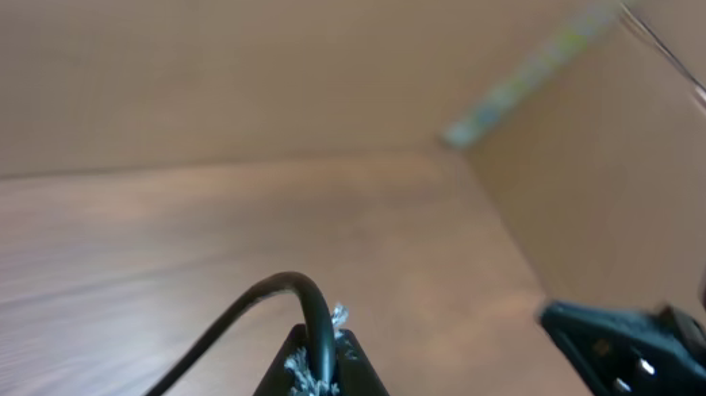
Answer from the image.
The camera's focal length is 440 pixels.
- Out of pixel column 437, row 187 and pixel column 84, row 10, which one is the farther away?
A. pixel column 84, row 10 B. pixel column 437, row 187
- B.
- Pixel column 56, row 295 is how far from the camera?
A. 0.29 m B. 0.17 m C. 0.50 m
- C.
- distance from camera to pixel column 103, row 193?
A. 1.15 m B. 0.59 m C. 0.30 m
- B.
